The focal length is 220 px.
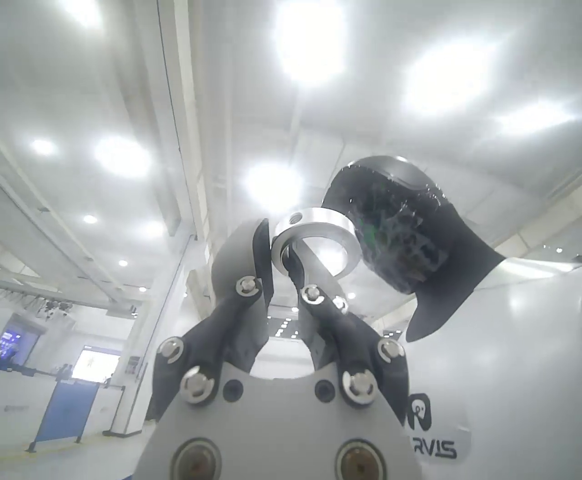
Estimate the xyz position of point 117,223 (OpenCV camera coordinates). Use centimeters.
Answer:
(-364.7, -34.4, 469.2)

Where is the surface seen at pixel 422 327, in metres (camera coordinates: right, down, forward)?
(0.170, 0.106, 0.256)

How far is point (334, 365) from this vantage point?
6.7 cm

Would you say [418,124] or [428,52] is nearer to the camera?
[428,52]

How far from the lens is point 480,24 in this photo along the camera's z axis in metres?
2.283

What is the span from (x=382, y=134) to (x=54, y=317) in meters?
8.429

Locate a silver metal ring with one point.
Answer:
[313,241]

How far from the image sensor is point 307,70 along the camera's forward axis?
10.395 ft

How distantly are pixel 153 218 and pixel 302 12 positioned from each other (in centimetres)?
454.2

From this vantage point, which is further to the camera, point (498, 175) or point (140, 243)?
point (140, 243)

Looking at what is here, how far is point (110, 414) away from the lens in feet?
13.627

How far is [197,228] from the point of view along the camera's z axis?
5404 mm

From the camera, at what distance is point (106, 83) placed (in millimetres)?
2968

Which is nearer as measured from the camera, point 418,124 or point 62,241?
point 418,124

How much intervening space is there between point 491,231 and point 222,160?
6.448m

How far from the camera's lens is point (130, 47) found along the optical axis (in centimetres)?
282.2

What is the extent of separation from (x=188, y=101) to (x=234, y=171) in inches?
62.57

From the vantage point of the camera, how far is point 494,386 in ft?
0.488
